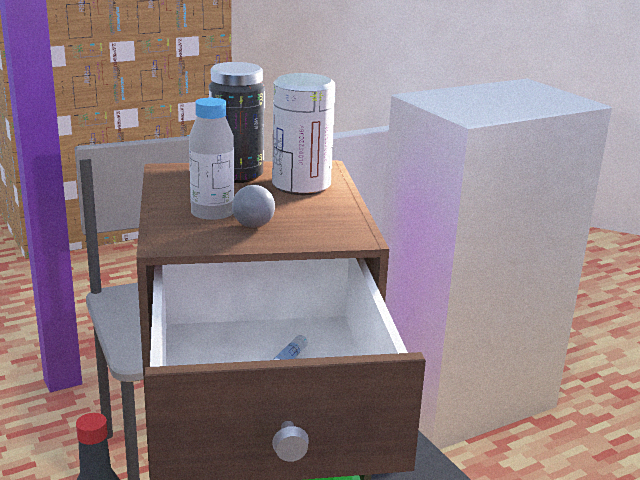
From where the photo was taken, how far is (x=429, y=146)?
2.11 metres

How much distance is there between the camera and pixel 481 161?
2025mm

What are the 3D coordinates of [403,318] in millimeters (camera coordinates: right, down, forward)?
(233, 219, 2357)

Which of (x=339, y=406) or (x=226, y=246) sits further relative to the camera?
(x=226, y=246)

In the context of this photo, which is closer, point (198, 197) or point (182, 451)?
point (182, 451)

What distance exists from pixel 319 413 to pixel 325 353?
198 millimetres

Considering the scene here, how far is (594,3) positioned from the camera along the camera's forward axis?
11.523ft

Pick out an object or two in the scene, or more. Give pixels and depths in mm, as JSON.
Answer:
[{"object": "jar", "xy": [242, 114], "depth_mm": 919}, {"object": "ball", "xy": [253, 206], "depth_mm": 819}]

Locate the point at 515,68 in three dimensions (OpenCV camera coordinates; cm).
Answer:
(86.4, -75.8, 373.3)

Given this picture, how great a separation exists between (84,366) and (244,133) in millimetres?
1949

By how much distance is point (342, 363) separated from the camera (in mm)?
645

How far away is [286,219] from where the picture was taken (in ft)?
2.85

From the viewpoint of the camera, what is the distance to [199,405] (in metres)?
0.64

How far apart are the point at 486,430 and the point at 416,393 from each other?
6.143 ft

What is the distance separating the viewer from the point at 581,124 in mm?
2151

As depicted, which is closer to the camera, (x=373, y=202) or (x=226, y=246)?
(x=226, y=246)

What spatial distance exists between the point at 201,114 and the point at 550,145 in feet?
4.85

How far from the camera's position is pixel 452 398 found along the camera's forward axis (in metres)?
2.31
